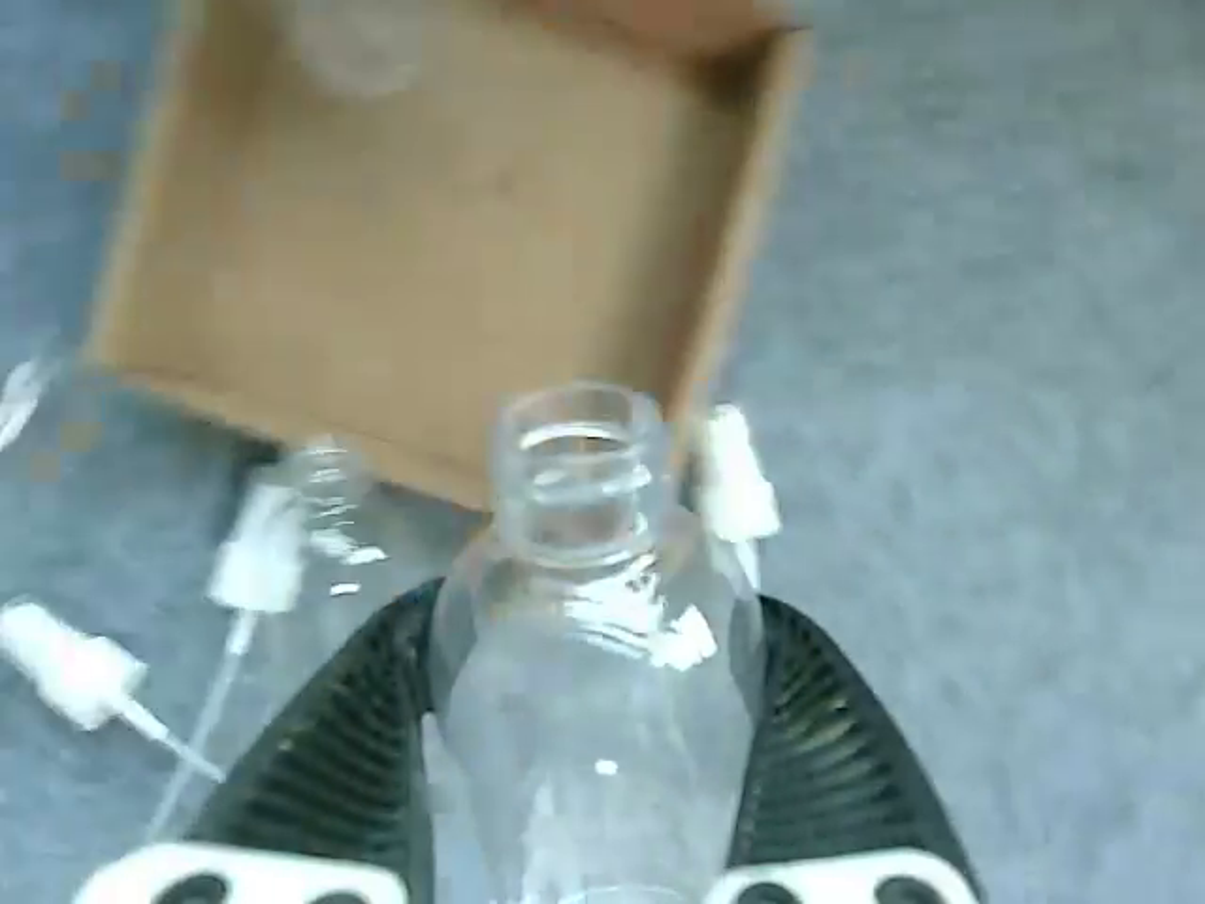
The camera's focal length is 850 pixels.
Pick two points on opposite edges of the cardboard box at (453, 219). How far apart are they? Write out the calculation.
Actual span ≈ 15.6 cm
Endpoints: (145, 135), (739, 297)
Apparent span = √((739 − 145)² + (297 − 135)²) = 616 px
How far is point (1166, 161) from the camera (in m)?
0.287
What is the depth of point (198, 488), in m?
0.260
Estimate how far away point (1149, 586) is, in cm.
29.5
